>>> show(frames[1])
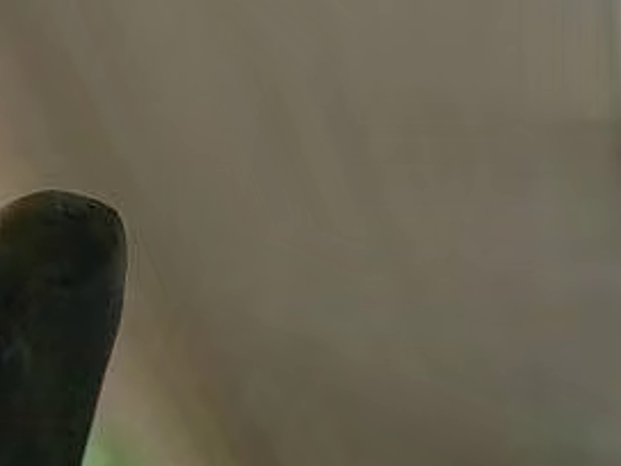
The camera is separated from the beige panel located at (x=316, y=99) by 11.3 in.
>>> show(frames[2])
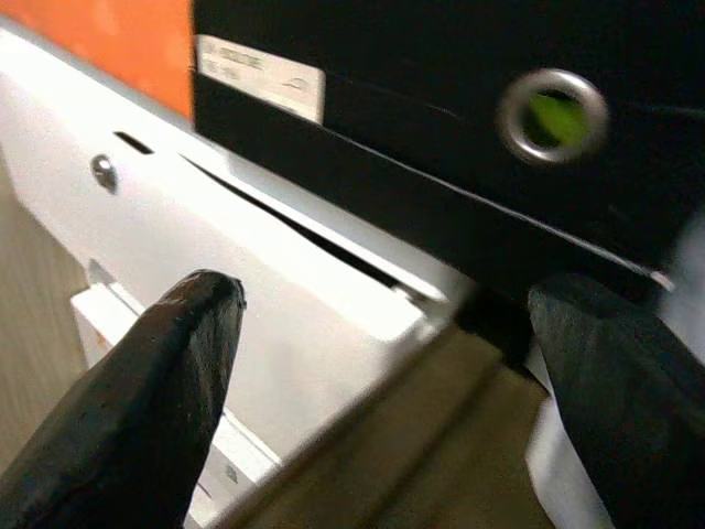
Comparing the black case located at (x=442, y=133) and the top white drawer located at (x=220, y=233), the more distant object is the top white drawer.
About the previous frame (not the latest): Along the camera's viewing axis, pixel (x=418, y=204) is 13.3 in out.
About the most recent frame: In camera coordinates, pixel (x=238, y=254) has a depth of 8.4 in.
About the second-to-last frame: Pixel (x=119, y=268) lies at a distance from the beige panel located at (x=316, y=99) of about 7.5 in.
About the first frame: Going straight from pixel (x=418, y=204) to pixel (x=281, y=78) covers 3.5 in.
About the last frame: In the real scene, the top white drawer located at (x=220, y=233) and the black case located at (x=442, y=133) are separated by 4.9 in, point to point.
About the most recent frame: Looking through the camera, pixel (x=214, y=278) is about 3.7 in away.
